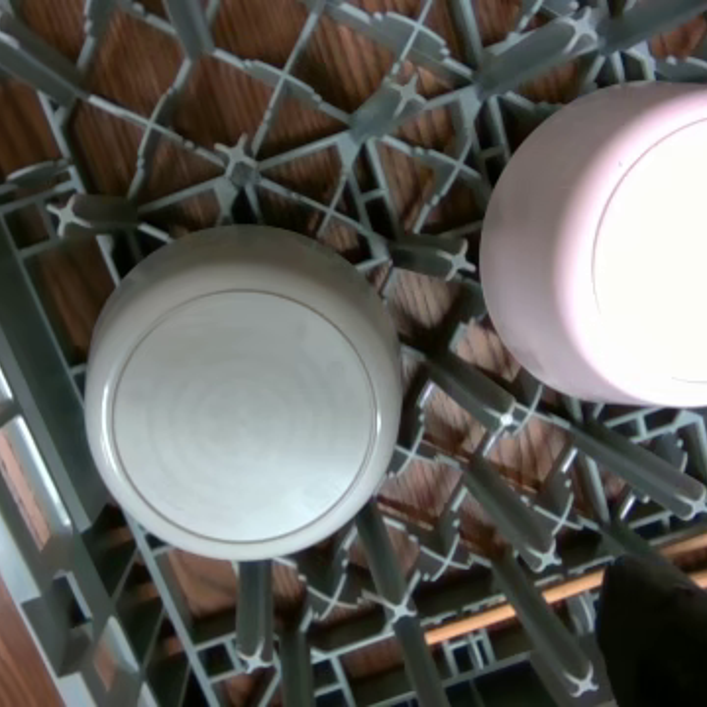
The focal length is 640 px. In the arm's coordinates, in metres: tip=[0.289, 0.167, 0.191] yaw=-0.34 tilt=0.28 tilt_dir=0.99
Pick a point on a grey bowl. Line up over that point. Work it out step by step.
Grey bowl: pixel (240, 391)
Where the gripper would land: (271, 405)
Gap right in the image ≈ -0.010 m
Gap up in the image ≈ 0.004 m
Image right, in the arm's axes = (cos(yaw), sin(yaw)) = (cos(-0.34), sin(-0.34)) = (0.943, -0.333)
Image up, in the arm's axes = (-sin(yaw), cos(yaw)) = (0.333, 0.943)
Move = gap right × image right + gap up × image up = -0.010 × (0.943, -0.333) + 0.004 × (0.333, 0.943) = (-0.008, 0.007) m
New position = tip + move = (0.289, 0.167) + (-0.008, 0.007) = (0.281, 0.174) m
Distance to move = √((-0.008)² + 0.007²) = 0.011 m
Lined up already (within 0.02 m)? 0.011 < 0.02, so yes
